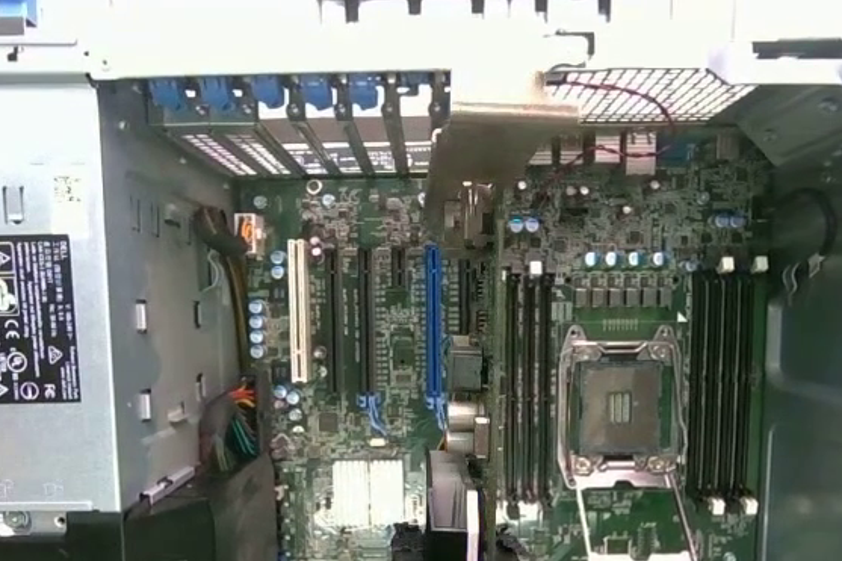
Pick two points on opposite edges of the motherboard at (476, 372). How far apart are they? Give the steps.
True size ≈ 31.3 cm
Opposite edges: (257, 368), (760, 378)
Apparent size = sqrt((760 - 257)^2 + (378 - 368)^2) = 503 px
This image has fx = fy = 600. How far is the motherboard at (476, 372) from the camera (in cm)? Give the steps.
Depth = focal length * true size / apparent size = 600 * 31.3 / 503 = 37.3 cm
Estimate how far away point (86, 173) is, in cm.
22.1
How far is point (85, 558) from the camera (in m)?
0.23
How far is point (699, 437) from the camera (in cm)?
37.1
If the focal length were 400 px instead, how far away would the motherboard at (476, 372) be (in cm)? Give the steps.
Depth = focal length * true size / apparent size = 400 * 31.3 / 503 = 24.9 cm
